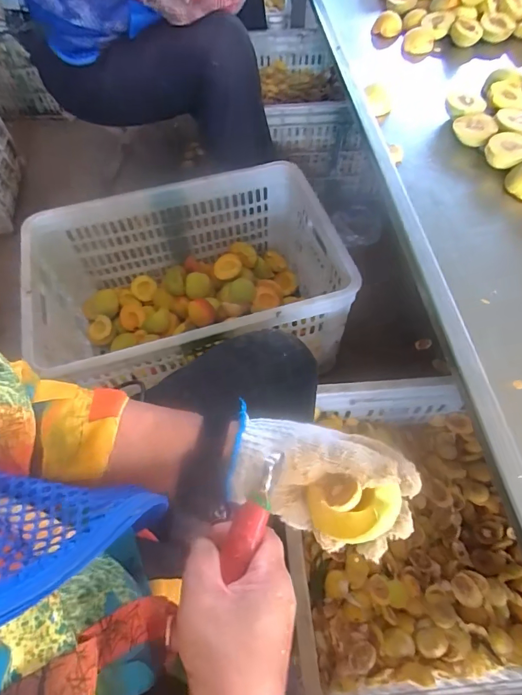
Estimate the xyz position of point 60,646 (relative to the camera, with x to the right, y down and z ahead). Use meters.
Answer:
(-0.091, 0.135, 0.186)

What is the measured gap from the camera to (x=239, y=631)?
0.682ft

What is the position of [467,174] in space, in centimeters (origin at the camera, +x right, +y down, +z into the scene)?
(28.8, -24.2, 57.6)

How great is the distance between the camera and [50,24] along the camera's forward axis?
2.526 ft

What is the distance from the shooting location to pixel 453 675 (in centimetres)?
46.0

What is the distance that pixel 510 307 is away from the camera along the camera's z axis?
18.23 inches

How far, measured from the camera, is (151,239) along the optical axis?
0.856 meters

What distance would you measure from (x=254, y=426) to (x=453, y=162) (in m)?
0.519

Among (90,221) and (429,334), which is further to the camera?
(429,334)

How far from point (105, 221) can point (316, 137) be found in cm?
54.4

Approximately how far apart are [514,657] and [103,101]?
115.8 centimetres

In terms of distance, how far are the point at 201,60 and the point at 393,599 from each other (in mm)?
900

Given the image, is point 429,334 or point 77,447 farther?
point 429,334

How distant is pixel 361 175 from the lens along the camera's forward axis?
42.79 inches

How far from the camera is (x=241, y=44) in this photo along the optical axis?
0.751 m

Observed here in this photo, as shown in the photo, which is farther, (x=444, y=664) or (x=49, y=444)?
(x=444, y=664)

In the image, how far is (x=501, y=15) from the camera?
0.752m

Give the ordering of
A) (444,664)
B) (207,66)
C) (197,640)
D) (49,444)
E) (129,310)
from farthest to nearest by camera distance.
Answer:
(129,310) → (207,66) → (444,664) → (49,444) → (197,640)

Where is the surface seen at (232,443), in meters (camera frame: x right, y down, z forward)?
(-0.021, 0.072, 0.309)

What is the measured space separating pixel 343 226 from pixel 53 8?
2.360 ft

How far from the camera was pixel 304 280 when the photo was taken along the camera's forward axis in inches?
34.53

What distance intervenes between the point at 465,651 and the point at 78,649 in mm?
459

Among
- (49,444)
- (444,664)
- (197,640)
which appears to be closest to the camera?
(197,640)
